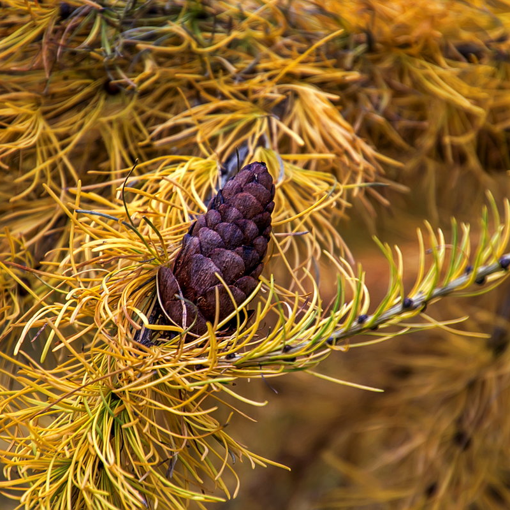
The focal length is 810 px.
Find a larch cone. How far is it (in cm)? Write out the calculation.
Position in the image: (220, 253)
Endpoints: (182, 326), (265, 164)
Span in pixels = √((265 - 182)² + (326 - 164)²) = 182 px
Real span ≈ 3.3 cm
Depth = focal length · real span / span in pixels = 810 · 3.3 / 182 = 14.7 cm
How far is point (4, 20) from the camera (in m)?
0.19
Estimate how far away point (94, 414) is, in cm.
14.1
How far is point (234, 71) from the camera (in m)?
0.20
